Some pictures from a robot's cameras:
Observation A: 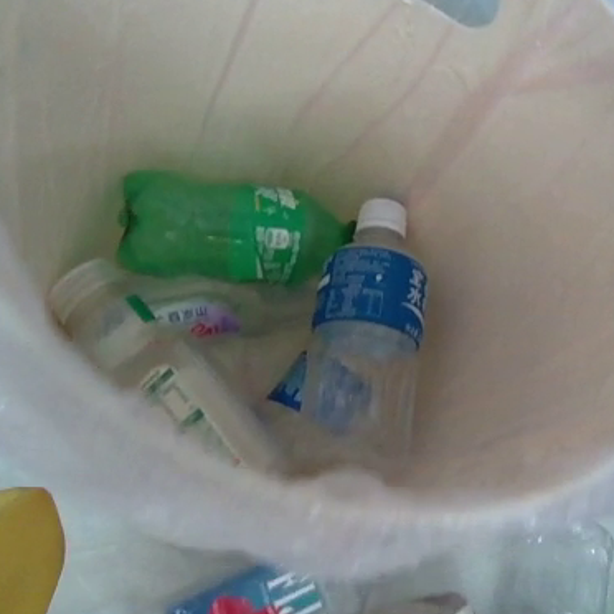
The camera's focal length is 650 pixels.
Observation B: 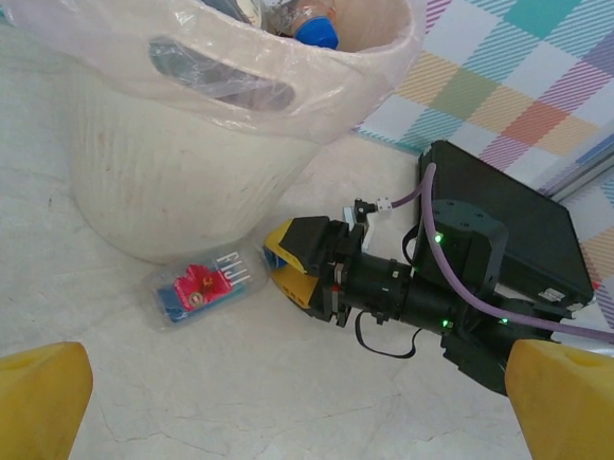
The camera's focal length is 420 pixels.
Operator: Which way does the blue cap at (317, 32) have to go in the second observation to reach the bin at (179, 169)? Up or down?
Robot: Down
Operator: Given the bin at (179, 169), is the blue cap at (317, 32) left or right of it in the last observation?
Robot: Right
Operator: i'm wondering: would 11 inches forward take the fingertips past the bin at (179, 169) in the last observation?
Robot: Yes
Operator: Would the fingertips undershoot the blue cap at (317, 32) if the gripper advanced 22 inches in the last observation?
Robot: No
